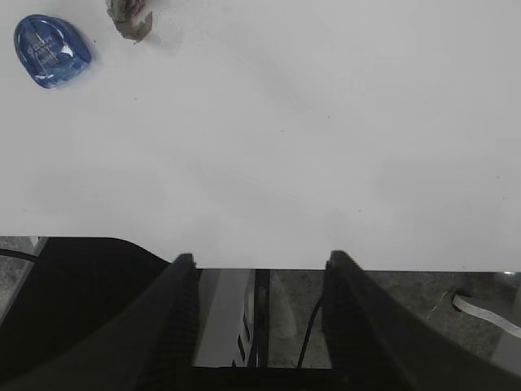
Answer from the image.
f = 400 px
Operator check: the blue pencil sharpener located at 53,53 left or right of TCP? -> left
Project the fingertip-to-blue pencil sharpener located at 53,53 vector onto the approach axis: how long is it? -> 0.157 meters
From what the wrist cam shows, up or down to be dead-on the blue pencil sharpener located at 53,53? -> up
